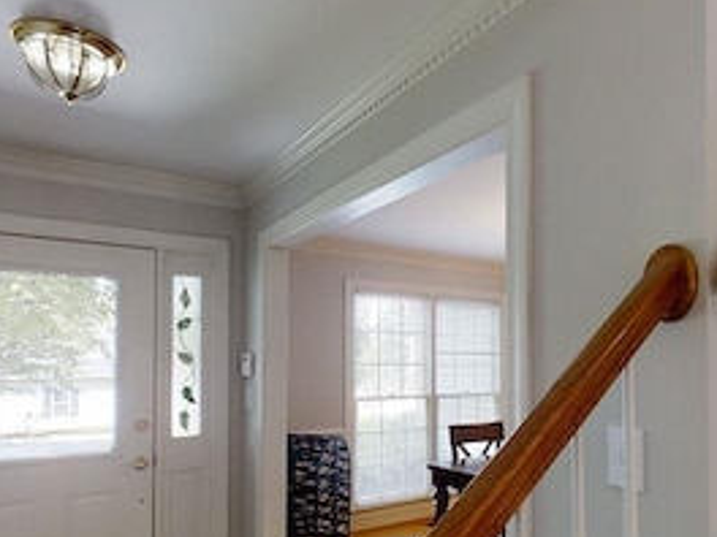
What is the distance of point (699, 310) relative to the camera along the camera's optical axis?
0.98 meters

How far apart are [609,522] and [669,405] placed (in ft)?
0.96

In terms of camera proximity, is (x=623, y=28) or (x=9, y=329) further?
(x=9, y=329)

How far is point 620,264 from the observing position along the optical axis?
1.18m

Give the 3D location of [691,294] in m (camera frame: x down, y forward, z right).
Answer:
(0.05, 0.95, 0.55)

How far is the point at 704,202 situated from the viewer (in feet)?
3.35

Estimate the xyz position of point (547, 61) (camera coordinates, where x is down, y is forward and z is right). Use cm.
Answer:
(-47, 146, 45)

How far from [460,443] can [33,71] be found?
358cm

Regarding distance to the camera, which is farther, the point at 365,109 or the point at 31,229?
the point at 31,229

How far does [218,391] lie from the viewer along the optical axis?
3365mm

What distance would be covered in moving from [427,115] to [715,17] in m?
0.93

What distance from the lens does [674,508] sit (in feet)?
3.17

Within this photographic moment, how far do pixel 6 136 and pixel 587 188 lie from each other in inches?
102

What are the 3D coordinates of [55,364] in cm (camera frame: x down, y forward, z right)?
(49, 303, -139)

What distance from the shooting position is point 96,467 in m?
3.02

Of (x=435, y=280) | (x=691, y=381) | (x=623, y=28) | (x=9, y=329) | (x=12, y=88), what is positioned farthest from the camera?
(x=435, y=280)

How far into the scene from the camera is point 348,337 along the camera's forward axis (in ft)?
16.6

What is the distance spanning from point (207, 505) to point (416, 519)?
245 centimetres

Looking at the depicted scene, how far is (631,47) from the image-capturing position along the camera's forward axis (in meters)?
1.22

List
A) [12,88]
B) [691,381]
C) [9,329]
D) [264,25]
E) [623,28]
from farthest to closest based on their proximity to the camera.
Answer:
1. [9,329]
2. [12,88]
3. [264,25]
4. [623,28]
5. [691,381]

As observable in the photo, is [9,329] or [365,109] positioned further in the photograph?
[9,329]

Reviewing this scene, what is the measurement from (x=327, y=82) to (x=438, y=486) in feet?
8.88

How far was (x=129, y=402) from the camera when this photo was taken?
3.13 meters
